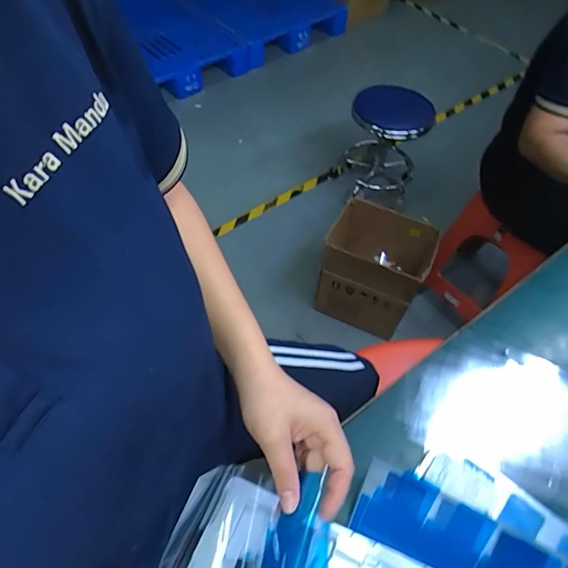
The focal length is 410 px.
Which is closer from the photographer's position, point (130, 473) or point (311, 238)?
point (130, 473)

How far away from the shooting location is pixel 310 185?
1.82 metres

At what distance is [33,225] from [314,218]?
1401mm

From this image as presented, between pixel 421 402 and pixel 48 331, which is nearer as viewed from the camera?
pixel 48 331

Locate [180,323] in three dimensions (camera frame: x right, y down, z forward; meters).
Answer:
(-0.064, 0.025, 0.254)

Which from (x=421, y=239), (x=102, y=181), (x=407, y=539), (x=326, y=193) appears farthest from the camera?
(x=326, y=193)

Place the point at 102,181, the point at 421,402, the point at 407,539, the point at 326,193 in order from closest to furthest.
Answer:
the point at 102,181 < the point at 407,539 < the point at 421,402 < the point at 326,193

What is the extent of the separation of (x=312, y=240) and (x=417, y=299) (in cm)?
43.5

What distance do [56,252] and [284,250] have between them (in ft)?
4.76

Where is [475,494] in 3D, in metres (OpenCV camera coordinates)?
(0.224, 0.248, 0.479)

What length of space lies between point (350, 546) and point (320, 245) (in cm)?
117.3

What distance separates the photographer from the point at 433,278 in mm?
1409

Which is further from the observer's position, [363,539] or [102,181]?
[363,539]

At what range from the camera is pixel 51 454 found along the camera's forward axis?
0.18 m

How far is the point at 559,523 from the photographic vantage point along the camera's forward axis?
0.46 metres

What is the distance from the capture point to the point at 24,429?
0.563 ft

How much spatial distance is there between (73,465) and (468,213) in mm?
1297

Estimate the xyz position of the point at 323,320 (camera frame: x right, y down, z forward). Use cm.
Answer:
(14.3, 13.4, 149.9)

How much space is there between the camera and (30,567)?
0.569ft

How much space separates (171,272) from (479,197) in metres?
1.17

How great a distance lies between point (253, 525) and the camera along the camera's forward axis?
421mm

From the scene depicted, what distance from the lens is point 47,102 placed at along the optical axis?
18.0 cm

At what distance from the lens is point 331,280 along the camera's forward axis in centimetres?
131.8
